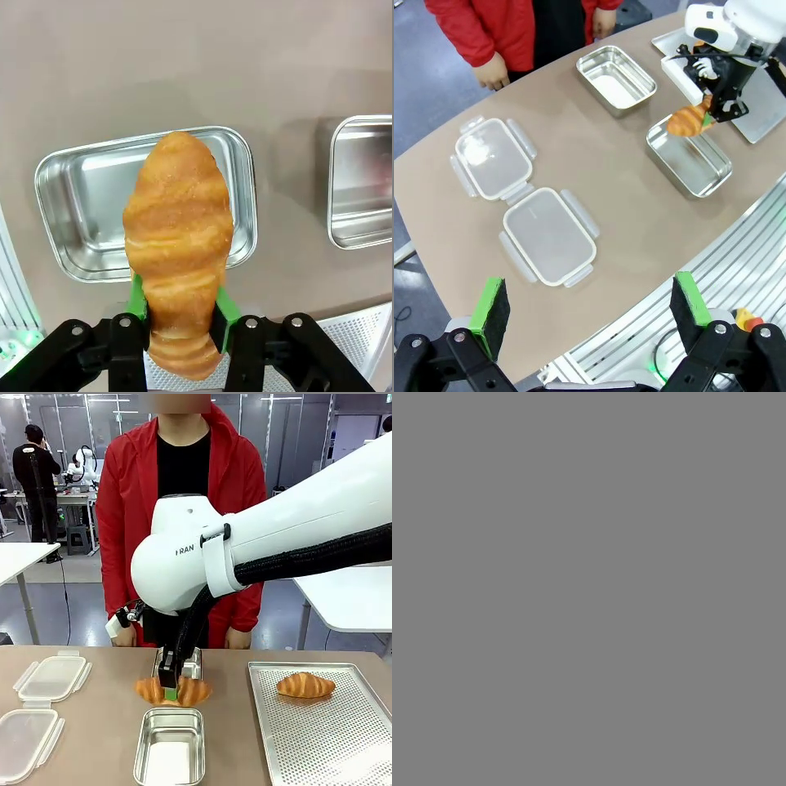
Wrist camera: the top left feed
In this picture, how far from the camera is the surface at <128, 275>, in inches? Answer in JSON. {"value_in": 10.4}
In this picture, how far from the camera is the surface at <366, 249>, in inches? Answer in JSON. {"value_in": 13.1}
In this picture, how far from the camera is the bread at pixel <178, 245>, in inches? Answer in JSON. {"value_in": 4.5}
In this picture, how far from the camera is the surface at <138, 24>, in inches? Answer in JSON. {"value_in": 9.8}
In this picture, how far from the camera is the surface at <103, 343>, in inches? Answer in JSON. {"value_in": 3.7}
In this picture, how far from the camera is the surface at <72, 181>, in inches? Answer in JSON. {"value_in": 11.2}
